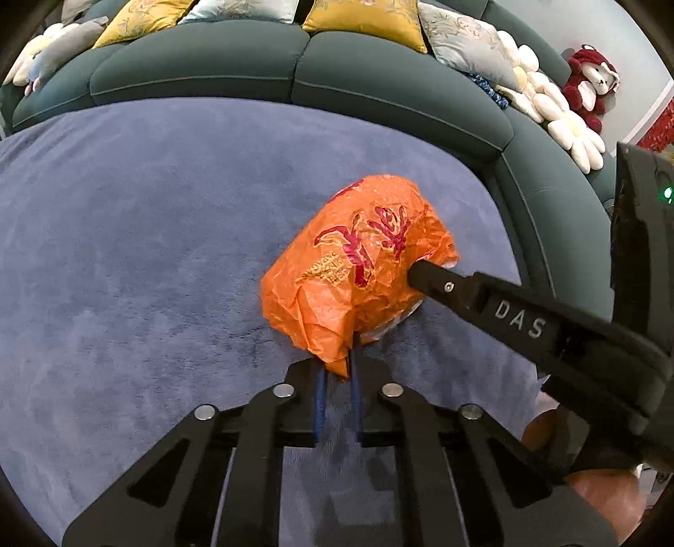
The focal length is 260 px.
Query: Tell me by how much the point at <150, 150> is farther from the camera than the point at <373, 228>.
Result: Roughly 3.6 cm
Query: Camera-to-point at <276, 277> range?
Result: Roughly 11.7 cm
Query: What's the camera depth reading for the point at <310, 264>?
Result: Roughly 11.2 cm
